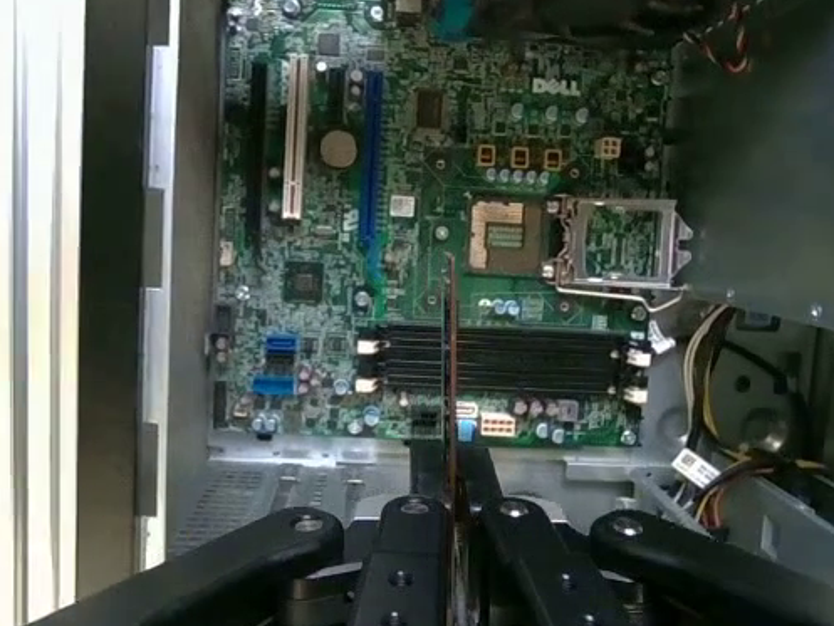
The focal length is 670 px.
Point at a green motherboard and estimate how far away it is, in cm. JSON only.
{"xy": [440, 148], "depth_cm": 36.3}
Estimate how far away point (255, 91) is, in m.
0.350
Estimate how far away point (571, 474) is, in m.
0.387
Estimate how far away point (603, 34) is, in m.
0.298
